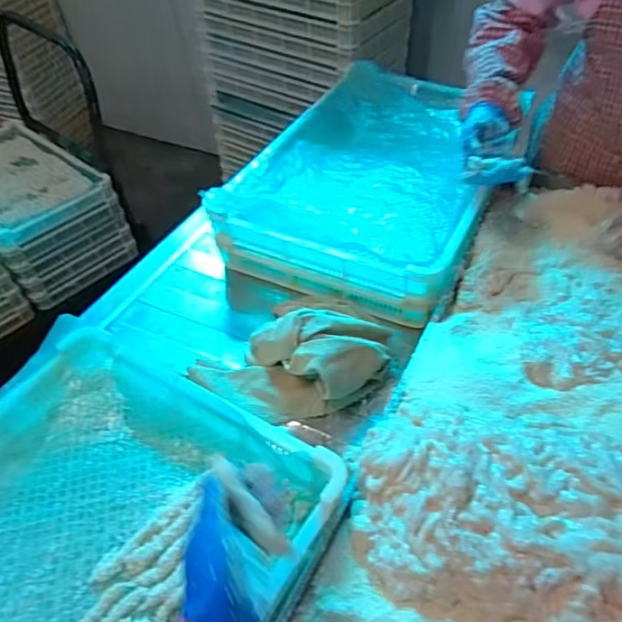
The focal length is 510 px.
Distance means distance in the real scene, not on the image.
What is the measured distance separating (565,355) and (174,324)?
1.977 feet

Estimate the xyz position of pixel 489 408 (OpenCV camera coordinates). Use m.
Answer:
(0.205, 0.112, 0.557)

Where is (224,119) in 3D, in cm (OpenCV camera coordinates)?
(-31.4, -71.1, 208.9)

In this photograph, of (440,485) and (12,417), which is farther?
(12,417)

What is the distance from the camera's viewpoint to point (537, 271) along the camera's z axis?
75.0cm

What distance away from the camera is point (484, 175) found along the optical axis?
2.332 feet

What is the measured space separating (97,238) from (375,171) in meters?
1.232

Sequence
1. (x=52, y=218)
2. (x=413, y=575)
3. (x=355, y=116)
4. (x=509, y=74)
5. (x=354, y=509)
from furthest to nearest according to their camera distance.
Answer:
(x=52, y=218), (x=355, y=116), (x=509, y=74), (x=354, y=509), (x=413, y=575)

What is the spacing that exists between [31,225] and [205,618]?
1.669 metres

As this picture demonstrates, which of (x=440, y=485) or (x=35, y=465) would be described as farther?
(x=35, y=465)

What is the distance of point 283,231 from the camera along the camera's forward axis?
827 millimetres

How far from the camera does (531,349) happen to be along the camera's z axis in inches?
24.44

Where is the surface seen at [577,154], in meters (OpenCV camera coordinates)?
(0.481, -0.278, 0.913)

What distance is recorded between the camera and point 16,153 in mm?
2039

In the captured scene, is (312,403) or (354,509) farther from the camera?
(312,403)

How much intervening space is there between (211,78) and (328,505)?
184.1 centimetres

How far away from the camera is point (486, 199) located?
87.6 cm

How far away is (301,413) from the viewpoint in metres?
0.696

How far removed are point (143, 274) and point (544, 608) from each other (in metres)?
0.797

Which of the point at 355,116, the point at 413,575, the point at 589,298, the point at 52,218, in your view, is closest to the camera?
the point at 413,575

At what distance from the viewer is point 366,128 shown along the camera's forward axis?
1.085 meters

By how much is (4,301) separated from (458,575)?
1694mm

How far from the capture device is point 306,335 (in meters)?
0.685
